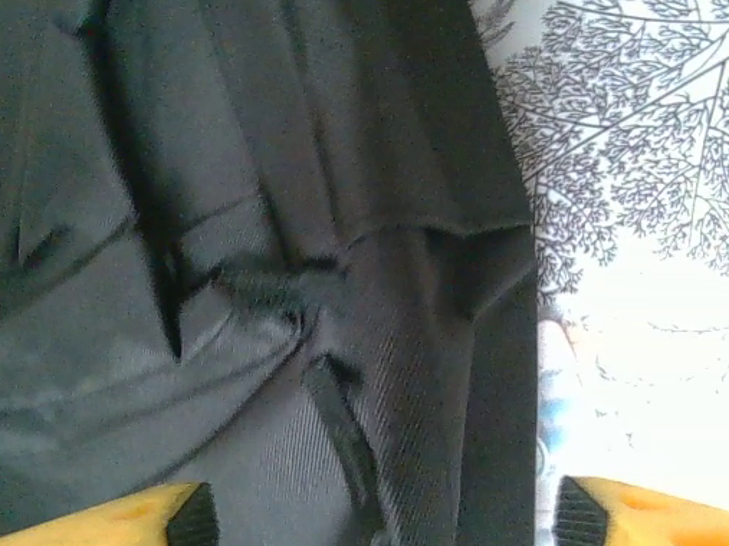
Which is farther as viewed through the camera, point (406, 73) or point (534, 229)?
point (534, 229)

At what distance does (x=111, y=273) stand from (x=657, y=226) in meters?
0.17

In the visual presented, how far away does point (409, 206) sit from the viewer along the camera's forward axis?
4.91 inches

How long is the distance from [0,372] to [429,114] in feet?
0.71

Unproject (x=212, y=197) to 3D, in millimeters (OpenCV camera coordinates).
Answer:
(-47, -23, 176)

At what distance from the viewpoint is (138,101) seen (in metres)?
0.19

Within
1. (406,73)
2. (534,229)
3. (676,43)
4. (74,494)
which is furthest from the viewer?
(74,494)

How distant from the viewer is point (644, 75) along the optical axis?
16.9cm

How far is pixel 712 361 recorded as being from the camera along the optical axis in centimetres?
16.5

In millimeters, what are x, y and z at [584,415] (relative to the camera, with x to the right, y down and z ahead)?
(77, 50, 193)

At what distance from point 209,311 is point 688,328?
0.475 ft

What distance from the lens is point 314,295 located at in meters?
0.14

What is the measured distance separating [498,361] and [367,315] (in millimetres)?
63

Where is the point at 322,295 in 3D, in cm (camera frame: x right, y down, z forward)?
(-1.0, 0.6, 14.1)

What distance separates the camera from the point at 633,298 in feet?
0.58

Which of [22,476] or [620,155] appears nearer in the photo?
[620,155]

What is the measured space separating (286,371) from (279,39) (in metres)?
0.09

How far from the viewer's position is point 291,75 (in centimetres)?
14.2

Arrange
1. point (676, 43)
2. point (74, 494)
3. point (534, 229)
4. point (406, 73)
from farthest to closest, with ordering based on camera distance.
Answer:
point (74, 494) > point (534, 229) > point (676, 43) > point (406, 73)

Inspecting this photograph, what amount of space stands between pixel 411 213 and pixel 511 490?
0.10 metres

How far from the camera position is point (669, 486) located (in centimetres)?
17.7

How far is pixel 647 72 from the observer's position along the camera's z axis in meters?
0.17

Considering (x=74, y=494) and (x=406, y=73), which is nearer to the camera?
(x=406, y=73)
